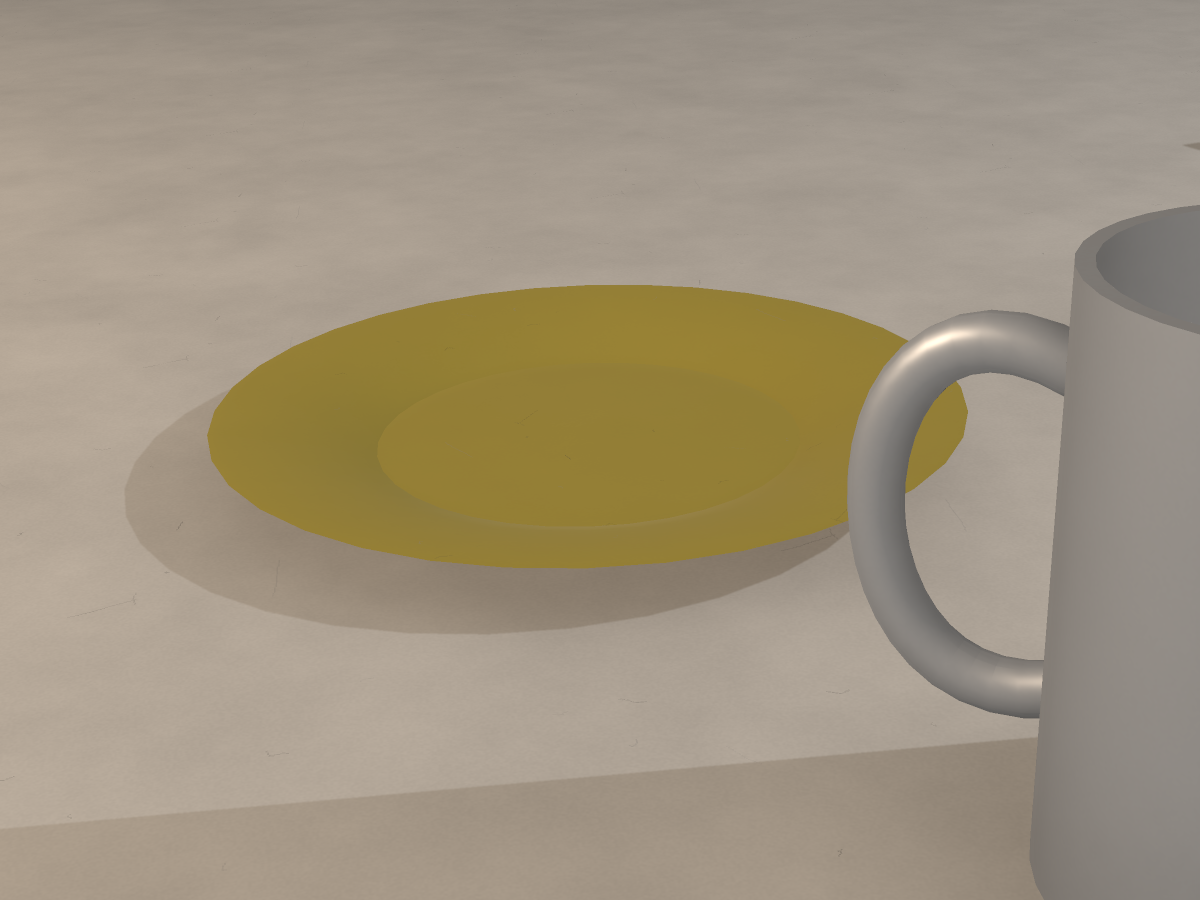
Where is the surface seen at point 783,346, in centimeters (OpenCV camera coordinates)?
(5.2, -3.0, 50.0)

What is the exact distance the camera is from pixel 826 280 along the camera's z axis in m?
0.590

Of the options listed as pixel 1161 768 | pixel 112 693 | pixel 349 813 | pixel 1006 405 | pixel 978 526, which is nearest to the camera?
pixel 1161 768

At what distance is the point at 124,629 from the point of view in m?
0.379

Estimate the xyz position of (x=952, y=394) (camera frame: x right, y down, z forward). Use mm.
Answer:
(91, -14, 451)

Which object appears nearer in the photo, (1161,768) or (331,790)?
(1161,768)

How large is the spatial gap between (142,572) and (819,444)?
16.9 centimetres

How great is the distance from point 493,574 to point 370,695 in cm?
5.6

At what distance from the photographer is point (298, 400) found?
47.0 cm

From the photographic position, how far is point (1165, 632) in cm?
24.3

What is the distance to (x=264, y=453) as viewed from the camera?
435 millimetres

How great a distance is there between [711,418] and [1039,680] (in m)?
0.188

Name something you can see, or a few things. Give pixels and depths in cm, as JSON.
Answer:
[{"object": "mug", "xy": [1102, 564], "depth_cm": 25.1}]

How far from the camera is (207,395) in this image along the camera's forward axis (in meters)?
0.509

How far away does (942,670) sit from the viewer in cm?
29.9

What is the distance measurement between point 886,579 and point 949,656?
0.056 feet

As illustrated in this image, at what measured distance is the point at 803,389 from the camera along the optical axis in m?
0.479

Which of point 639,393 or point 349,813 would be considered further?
point 639,393
